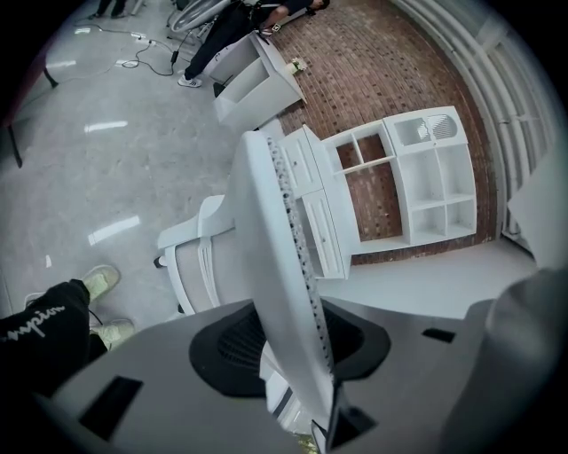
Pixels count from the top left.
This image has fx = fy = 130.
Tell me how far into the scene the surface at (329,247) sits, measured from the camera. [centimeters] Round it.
The camera is 82 cm from the surface at (329,247).
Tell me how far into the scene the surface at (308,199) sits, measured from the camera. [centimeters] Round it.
The camera is 79 cm from the surface at (308,199).
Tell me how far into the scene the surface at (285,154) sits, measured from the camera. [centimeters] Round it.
The camera is 77 cm from the surface at (285,154).
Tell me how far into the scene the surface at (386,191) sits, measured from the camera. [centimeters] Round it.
The camera is 106 cm from the surface at (386,191).
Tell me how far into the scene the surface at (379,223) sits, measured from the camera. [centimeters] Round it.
The camera is 118 cm from the surface at (379,223).
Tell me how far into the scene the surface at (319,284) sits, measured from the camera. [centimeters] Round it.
The camera is 138 cm from the surface at (319,284).
